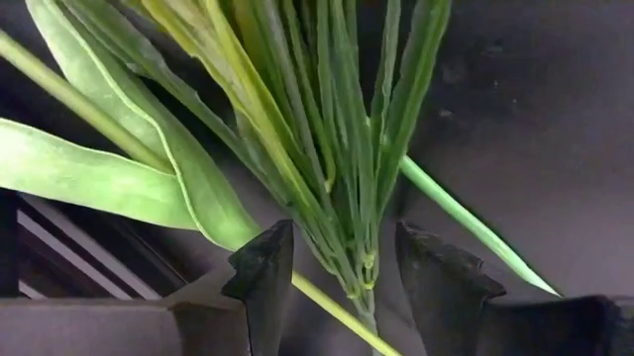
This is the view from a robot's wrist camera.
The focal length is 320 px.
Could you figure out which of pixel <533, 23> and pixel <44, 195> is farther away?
Seen from the camera, of pixel <533, 23> and pixel <44, 195> the further one is pixel <44, 195>.
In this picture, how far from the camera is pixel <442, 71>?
The distance from the camera to pixel <442, 71> is 8.2 centimetres.
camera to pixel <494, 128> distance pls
Along the camera's viewing axis, pixel <494, 128> is 8.9 centimetres out.
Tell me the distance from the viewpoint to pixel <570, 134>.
Measured from the camera, pixel <570, 134> is 8.8 centimetres away.
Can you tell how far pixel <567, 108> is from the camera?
The range from the camera to pixel <567, 108> is 8.4 centimetres.
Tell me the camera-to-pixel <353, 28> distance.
Seen from the camera, pixel <353, 28> lies at a depth of 7.6 centimetres.
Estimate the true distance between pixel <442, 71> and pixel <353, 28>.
The direct distance between pixel <442, 71> and pixel <353, 28> works out to 2.6 centimetres.
